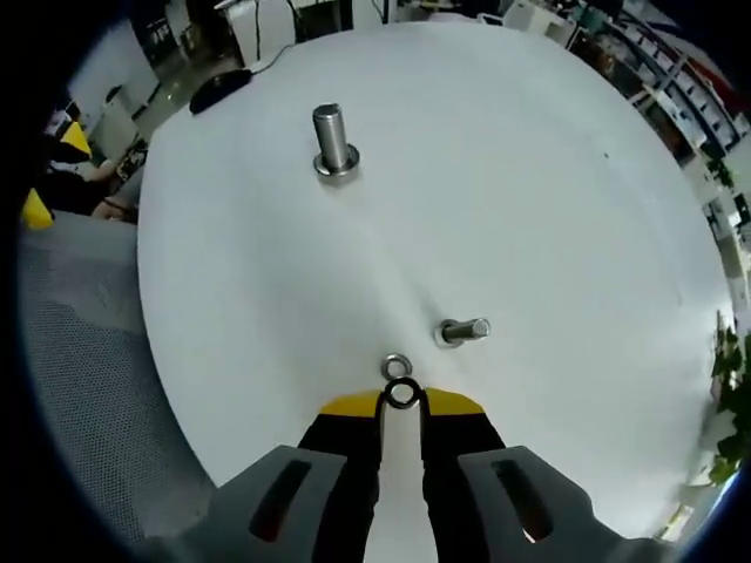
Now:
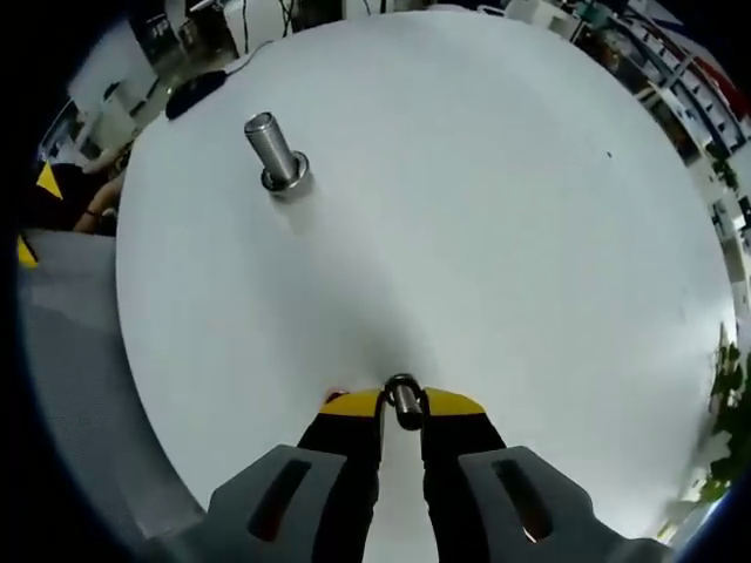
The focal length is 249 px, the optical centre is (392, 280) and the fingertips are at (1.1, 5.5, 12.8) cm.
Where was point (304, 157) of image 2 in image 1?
[354, 150]
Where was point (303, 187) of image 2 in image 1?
[350, 175]
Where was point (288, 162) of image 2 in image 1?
[342, 151]
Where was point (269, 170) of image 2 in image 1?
[323, 156]
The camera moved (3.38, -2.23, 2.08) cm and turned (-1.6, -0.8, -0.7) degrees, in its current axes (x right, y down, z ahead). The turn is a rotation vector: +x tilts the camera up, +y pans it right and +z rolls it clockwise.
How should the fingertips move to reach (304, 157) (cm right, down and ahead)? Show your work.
Match in image 1: (354, 150)
Lens distortion: too large to triangulate
Estimated depth ~ 14.9 cm
Right of the camera ~ -6.1 cm
Down from the camera ~ -8.5 cm
Offset = (right, down, depth) - fingertips = (-6.1, -8.5, 14.9) - (1.1, 5.5, 12.8) = (-7.2, -14.0, 2.1) cm
If I closed now, would that point be between the fingertips? no
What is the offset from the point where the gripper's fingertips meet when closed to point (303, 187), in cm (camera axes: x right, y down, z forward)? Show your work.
Match in image 1: (350, 175)
Lens distortion: too large to triangulate
Estimated depth ~ 16.2 cm
Right of the camera ~ -6.5 cm
Down from the camera ~ -6.8 cm
Offset = (right, down, depth) - fingertips = (-6.5, -6.8, 16.2) - (1.1, 5.5, 12.8) = (-7.6, -12.3, 3.4) cm
If I closed now, would that point be between the fingertips? no
